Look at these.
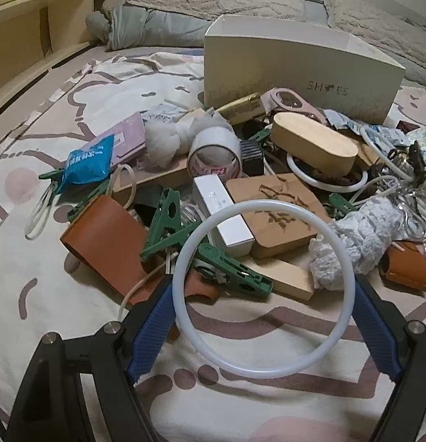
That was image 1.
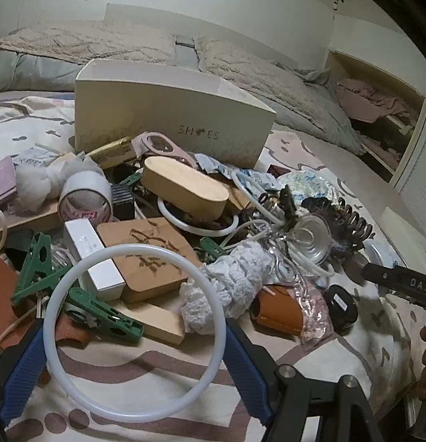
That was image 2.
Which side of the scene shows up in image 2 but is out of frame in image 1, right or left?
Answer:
right
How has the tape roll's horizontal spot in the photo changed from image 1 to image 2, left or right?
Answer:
left
